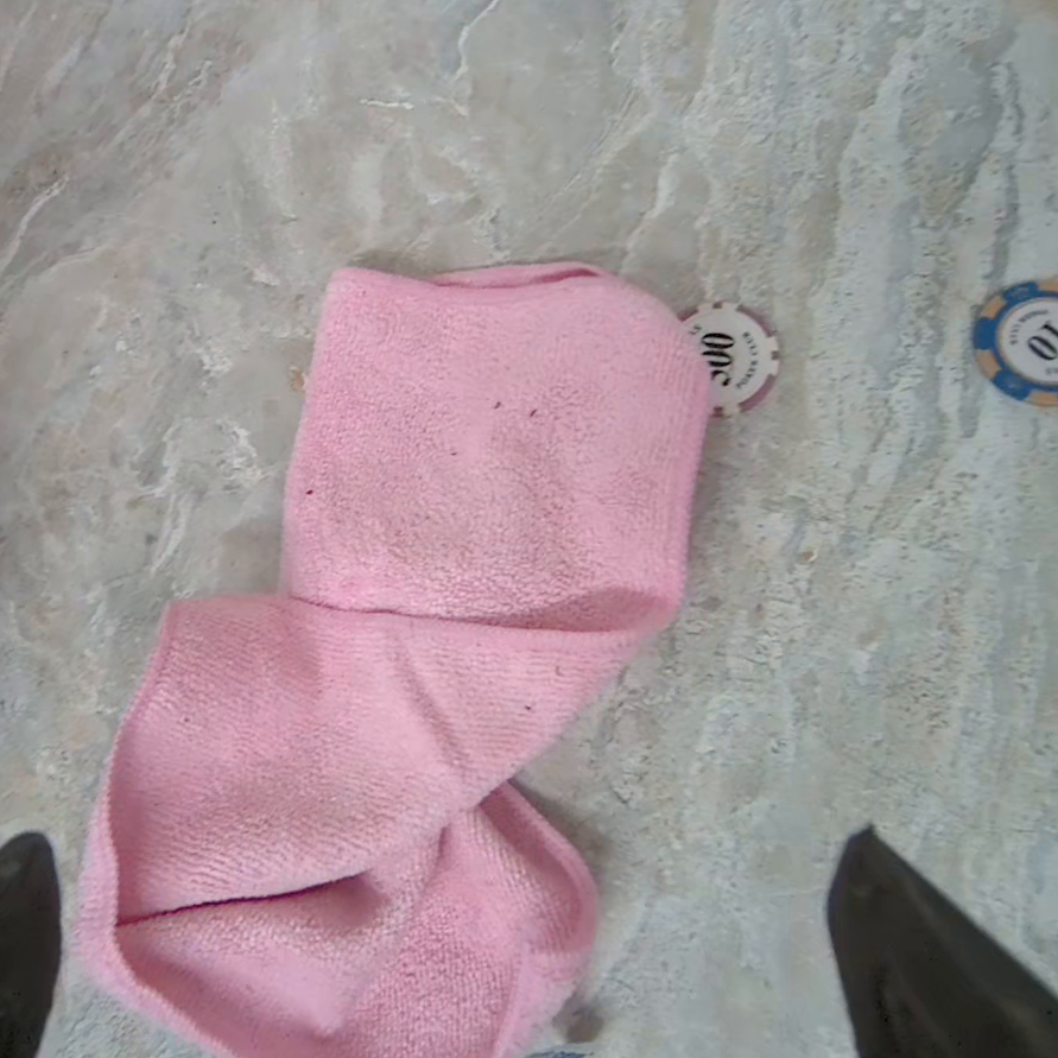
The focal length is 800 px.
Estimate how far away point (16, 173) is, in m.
0.44
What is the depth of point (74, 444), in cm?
37.0
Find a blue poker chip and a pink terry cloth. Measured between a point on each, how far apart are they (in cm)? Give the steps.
Blue poker chip: pixel (1050, 339), depth ~ 26.1 cm
Pink terry cloth: pixel (337, 903), depth ~ 26.9 cm
Gap in the image plane ~ 29.3 cm
Depth gap = 26.9 - 26.1 = 0.8 cm
Distance = sqrt(gap in the image plane**2 + depth gap**2) = sqrt(29.3**2 + 0.8**2) = 29.3 cm
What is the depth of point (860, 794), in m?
0.24
